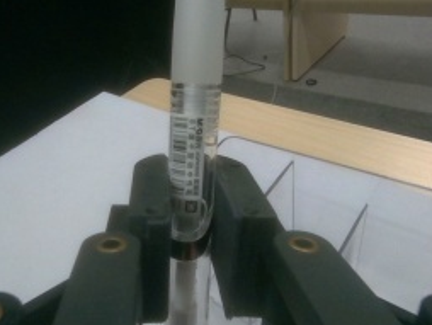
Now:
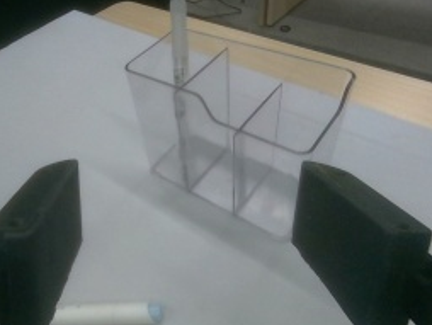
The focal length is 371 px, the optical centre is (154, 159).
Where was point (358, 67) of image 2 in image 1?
[424, 146]
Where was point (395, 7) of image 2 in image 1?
[424, 54]
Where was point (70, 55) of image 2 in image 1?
[101, 143]
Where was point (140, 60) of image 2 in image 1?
hidden
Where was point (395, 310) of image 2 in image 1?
on the gripper
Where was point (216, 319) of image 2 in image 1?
out of view
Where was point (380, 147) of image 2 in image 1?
out of view
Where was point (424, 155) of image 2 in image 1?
out of view
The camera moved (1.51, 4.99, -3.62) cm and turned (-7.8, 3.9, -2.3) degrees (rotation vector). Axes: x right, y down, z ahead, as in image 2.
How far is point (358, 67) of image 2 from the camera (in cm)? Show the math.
In image 1: (424, 146)
Lens distortion: small
With the camera's turn undone = (424, 146) rotated by (7.8, -3.9, 2.3) degrees = (391, 107)
Disparity in y = 107 - 67 = 40 px
Pixels from centre = 107 - 159 = -52 px
Depth = (focal length * move down - pixels from centre * move ahead) / disparity = (371 * 4.99 - (-52) * (-3.62)) / 40 = (1851.29 - 188.24) / 40 = 1663.05 / 40 = 41.6 cm
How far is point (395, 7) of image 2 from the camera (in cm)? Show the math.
In image 1: (424, 54)
Lens distortion: small
With the camera's turn undone = (424, 54) rotated by (7.8, -3.9, 2.3) degrees = (403, 14)
Disparity in x = 403 - 395 = 8 px, too small to triangulate
Depth by eye ≈ 173.8 cm
